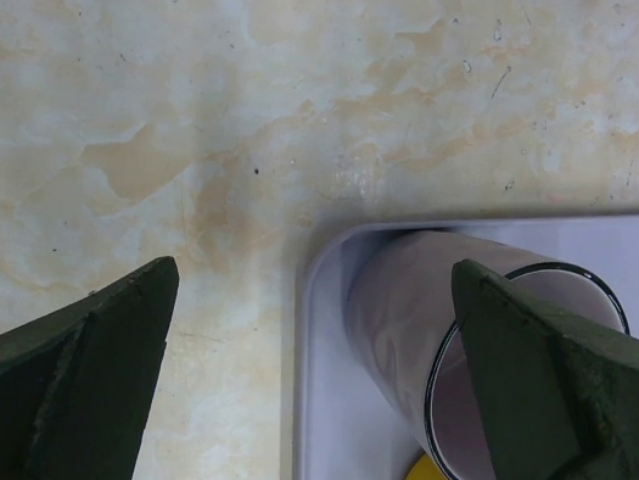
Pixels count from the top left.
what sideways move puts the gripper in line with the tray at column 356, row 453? Right by 2.3 centimeters
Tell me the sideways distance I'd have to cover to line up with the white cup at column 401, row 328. Right by 3.3 centimeters
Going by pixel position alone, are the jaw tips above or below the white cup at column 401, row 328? Above
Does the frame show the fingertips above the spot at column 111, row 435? Yes
